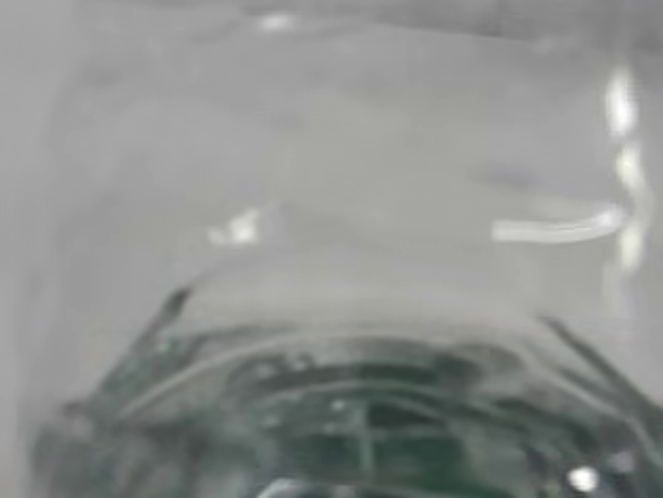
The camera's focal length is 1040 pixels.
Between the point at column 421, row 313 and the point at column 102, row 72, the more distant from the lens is the point at column 102, row 72.
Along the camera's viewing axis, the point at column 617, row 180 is 15.1 inches out.
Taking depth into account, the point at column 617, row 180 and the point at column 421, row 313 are 5.3 inches apart.
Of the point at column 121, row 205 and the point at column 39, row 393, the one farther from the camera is the point at column 121, row 205.
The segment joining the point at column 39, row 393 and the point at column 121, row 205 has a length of 4.1 inches.
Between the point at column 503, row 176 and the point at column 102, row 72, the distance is 7.4 inches.
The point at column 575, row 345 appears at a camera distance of 10.9 inches.
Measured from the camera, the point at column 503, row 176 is 15.1 inches away.
